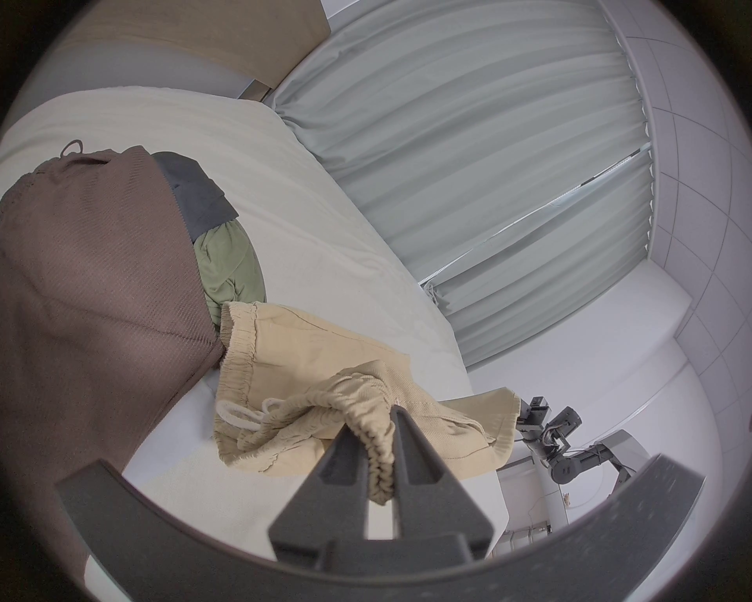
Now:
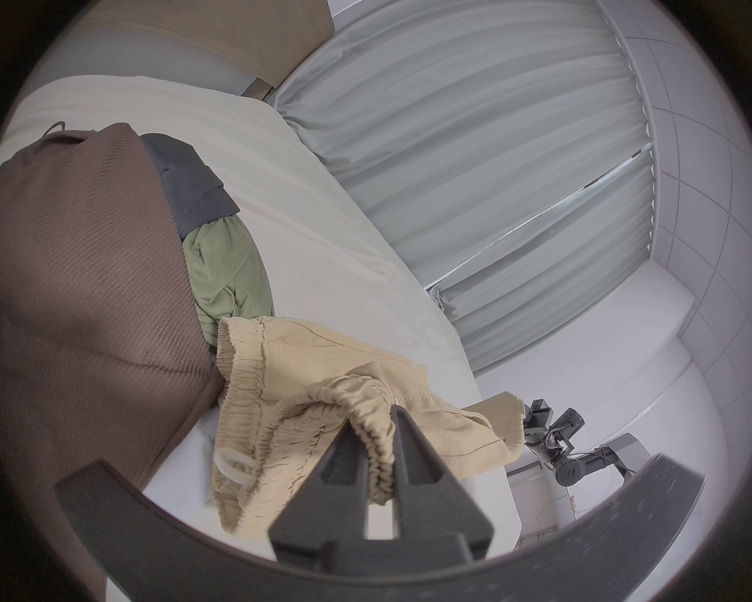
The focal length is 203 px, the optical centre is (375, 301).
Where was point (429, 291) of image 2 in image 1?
[423, 285]
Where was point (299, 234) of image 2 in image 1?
[291, 233]
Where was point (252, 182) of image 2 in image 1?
[249, 187]
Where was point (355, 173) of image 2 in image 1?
[351, 171]
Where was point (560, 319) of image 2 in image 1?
[554, 316]
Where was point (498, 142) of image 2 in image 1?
[492, 141]
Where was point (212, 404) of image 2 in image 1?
[215, 365]
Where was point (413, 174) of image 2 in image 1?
[407, 172]
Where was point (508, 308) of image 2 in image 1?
[502, 303]
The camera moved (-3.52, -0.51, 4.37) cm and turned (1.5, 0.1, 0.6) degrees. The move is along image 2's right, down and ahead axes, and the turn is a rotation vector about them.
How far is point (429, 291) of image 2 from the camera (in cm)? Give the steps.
Same point in image 1: (423, 285)
Lens distortion: small
Without the rotation = (423, 285) rotated by (-1.5, -0.1, -0.6) degrees = (422, 290)
Parallax in x = 422 − 429 = -7 px, too small to triangulate
Depth ≈ 141.6 cm
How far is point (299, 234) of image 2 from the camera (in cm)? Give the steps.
Same point in image 1: (291, 233)
Lens distortion: small
Without the rotation = (291, 233) rotated by (-1.5, -0.1, -0.6) degrees = (291, 240)
Parallax in x = 291 − 299 = -8 px, too small to triangulate
Depth ≈ 35.2 cm
